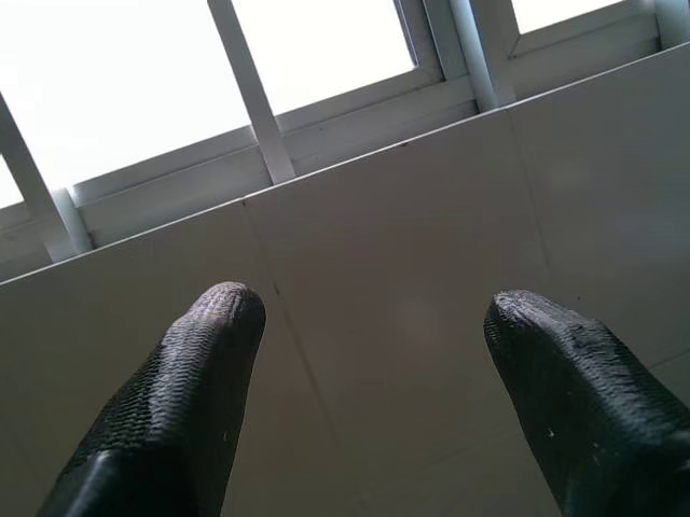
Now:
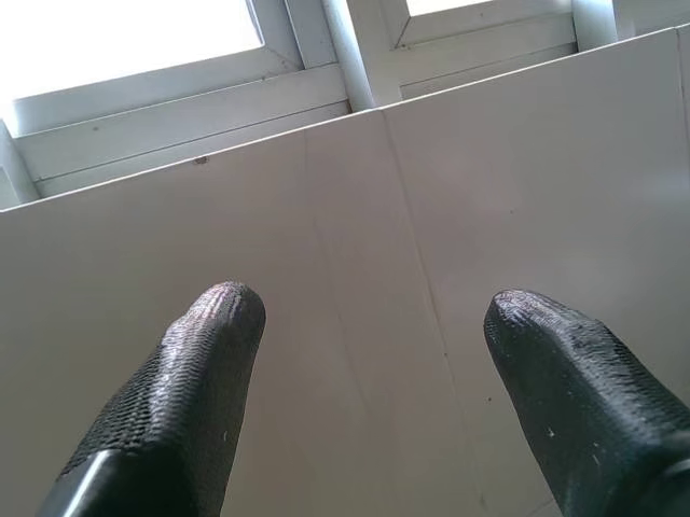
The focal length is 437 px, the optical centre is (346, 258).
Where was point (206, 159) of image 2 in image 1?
[406, 145]
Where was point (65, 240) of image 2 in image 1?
[334, 192]
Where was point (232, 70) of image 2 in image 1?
[397, 86]
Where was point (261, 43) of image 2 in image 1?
[416, 65]
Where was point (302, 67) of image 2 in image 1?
[444, 79]
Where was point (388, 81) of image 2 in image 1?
[505, 85]
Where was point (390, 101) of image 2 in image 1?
[511, 101]
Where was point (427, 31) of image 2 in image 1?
[534, 44]
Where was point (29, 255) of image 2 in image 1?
[317, 200]
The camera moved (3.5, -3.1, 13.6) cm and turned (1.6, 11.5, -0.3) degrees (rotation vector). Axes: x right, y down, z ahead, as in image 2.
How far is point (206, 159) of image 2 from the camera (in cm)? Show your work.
Same point in image 1: (406, 145)
Lens distortion: small
Without the rotation = (406, 145) rotated by (-1.6, -11.5, 0.3) degrees = (318, 159)
Shift in x = 318 − 206 = 112 px
Pixels from centre = 318 − 346 = -28 px
Depth = (focal length × move right − pixels from centre × move ahead) / shift = (437 × 3.5 − (-28) × 13.6) / 112 = (1529.5 − (-380.8)) / 112 = 1910.3 / 112 = 17.1 cm
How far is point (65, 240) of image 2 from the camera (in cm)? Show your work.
Same point in image 1: (334, 192)
Lens distortion: small
Without the rotation = (334, 192) rotated by (-1.6, -11.5, 0.3) degrees = (245, 203)
Shift in x = 245 − 65 = 180 px
Pixels from centre = 245 − 346 = -101 px
Depth = (focal length × move right − pixels from centre × move ahead) / shift = (437 × 3.5 − (-101) × 13.6) / 180 = (1529.5 − (-1373.6)) / 180 = 2903.1 / 180 = 16.1 cm
